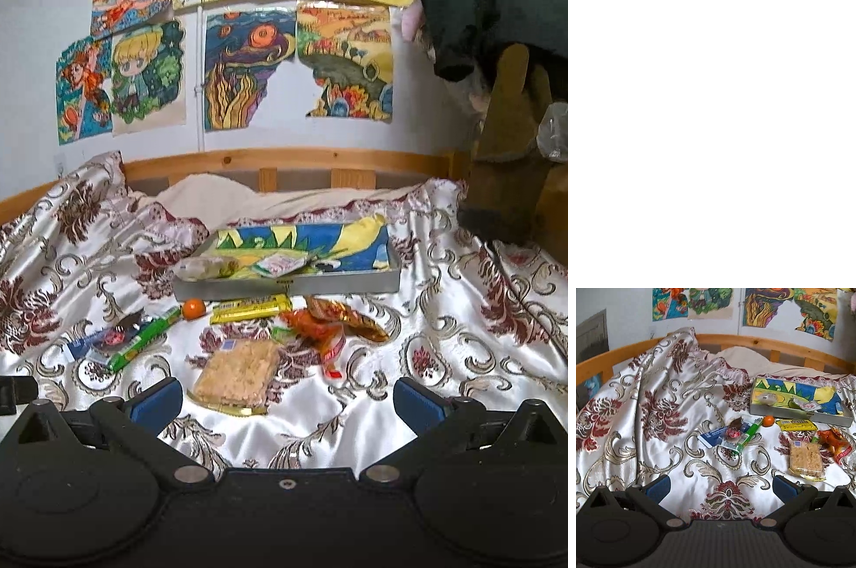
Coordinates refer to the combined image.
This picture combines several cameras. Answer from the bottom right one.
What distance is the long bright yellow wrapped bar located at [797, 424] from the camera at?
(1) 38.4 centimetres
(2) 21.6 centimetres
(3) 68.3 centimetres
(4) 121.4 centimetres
(1) 38.4 centimetres
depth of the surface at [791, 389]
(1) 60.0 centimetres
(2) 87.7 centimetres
(1) 60.0 centimetres
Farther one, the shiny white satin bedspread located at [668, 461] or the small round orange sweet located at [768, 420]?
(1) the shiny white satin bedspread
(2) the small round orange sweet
(2) the small round orange sweet
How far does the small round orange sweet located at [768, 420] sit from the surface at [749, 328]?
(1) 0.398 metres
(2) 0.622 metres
(2) 0.622 metres
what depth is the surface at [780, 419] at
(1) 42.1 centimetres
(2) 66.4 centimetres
(1) 42.1 centimetres
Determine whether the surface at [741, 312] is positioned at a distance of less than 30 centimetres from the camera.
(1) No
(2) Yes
(1) No
